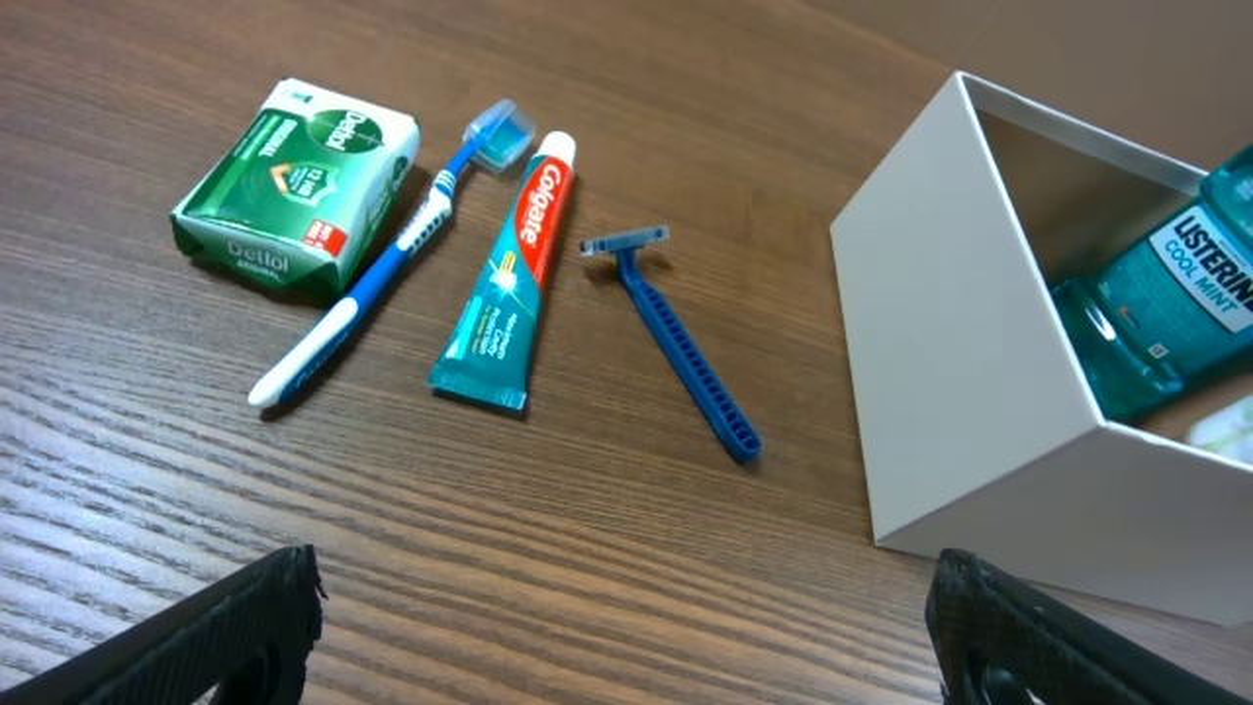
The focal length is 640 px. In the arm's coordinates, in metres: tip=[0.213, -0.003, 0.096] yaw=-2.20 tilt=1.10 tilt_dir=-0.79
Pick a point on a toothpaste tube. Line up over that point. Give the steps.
Toothpaste tube: at (480, 373)
Where the gripper would land: (503, 686)
Offset right in the picture ≈ -0.022 m
Offset up in the picture ≈ 0.098 m
Picture right, in the arm's axes = (cos(yaw), sin(yaw)) = (cos(-2.20), sin(-2.20)) = (-0.589, -0.808)
Picture up, in the arm's axes = (-sin(yaw), cos(yaw)) = (0.808, -0.589)
Move = offset right * picture right + offset up * picture up = -0.022 * (-0.589, -0.808) + 0.098 * (0.808, -0.589) = (0.092, -0.040) m
Target = tip + move = (0.213, -0.003) + (0.092, -0.040) = (0.305, -0.043) m
Distance to move = sqrt(0.092^2 + (-0.040)^2) = 0.100 m
Lined up already (within 0.02 m)? 0.100 >= 0.02, so no
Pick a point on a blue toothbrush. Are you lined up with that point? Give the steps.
Blue toothbrush: at (494, 143)
Where the gripper would land: (503, 686)
Offset right in the picture ≈ -0.035 m
Offset up in the picture ≈ 0.221 m
Picture right, in the arm's axes = (cos(yaw), sin(yaw)) = (cos(-2.20), sin(-2.20)) = (-0.589, -0.808)
Picture up, in the arm's axes = (-sin(yaw), cos(yaw)) = (0.808, -0.589)
Move = offset right * picture right + offset up * picture up = -0.035 * (-0.589, -0.808) + 0.221 * (0.808, -0.589) = (0.199, -0.102) m
Target = tip + move = (0.213, -0.003) + (0.199, -0.102) = (0.412, -0.105) m
Distance to move = sqrt(0.199^2 + (-0.102)^2) = 0.224 m
Lined up (within 0.02 m)? 0.224 >= 0.02, so no
